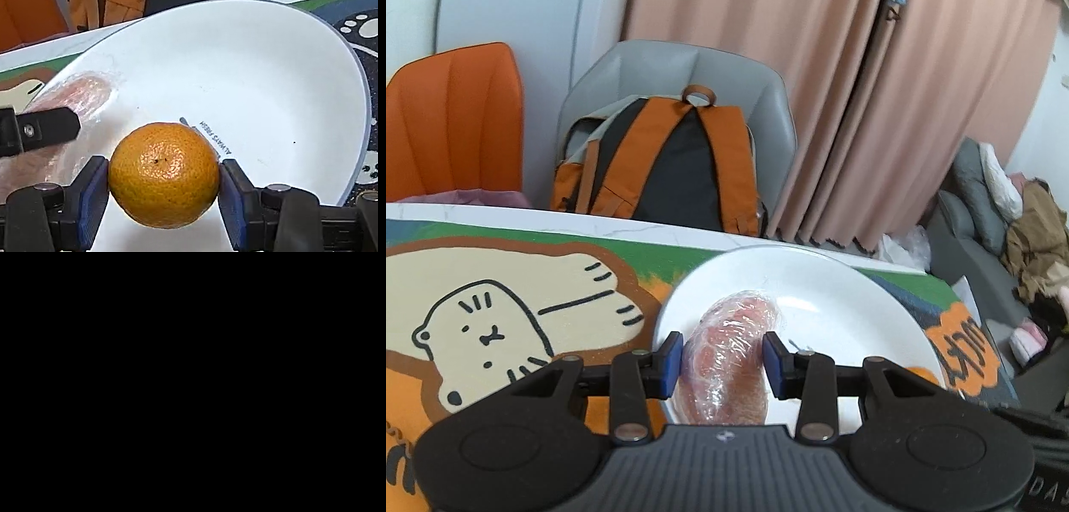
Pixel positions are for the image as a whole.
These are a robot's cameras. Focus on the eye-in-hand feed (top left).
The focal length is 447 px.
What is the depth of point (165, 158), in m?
0.129
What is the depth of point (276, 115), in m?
0.228
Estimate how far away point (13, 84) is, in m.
0.392
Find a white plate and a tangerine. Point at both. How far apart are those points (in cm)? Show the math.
White plate: at (309, 84), depth ≈ 21.5 cm
Tangerine: at (164, 175), depth ≈ 12.6 cm
Difference across the image ≈ 7.5 cm
Depth difference = 21.5 − 12.6 = 8.9 cm
Distance = √(difference across the image² + depth difference²) = √(7.5² + 8.9²) = 11.6 cm
